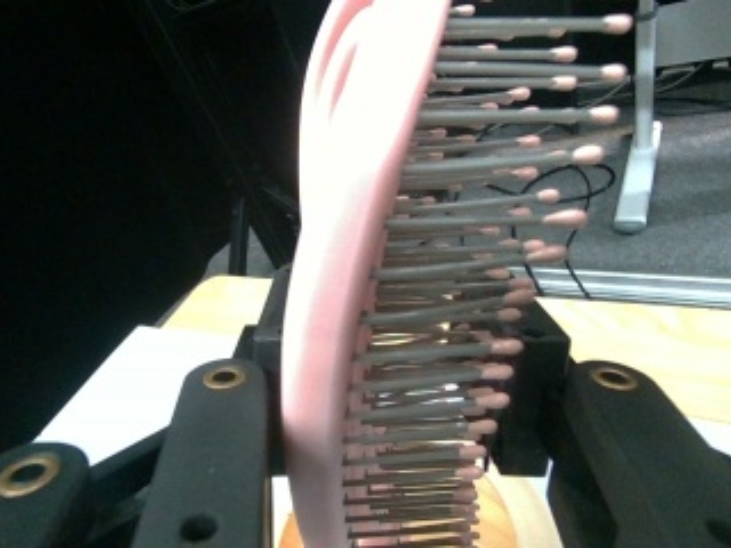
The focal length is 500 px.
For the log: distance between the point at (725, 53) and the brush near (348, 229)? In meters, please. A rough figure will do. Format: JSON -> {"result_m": 1.6}
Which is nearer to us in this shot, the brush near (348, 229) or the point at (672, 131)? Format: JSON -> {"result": "brush near (348, 229)"}
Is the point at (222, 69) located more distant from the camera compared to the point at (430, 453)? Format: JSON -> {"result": true}
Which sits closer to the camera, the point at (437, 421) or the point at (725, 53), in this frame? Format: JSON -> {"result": "point at (437, 421)"}
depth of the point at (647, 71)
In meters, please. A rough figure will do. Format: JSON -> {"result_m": 1.3}
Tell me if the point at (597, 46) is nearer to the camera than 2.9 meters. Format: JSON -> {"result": true}
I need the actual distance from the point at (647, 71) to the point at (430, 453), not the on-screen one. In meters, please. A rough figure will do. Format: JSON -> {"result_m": 1.5}
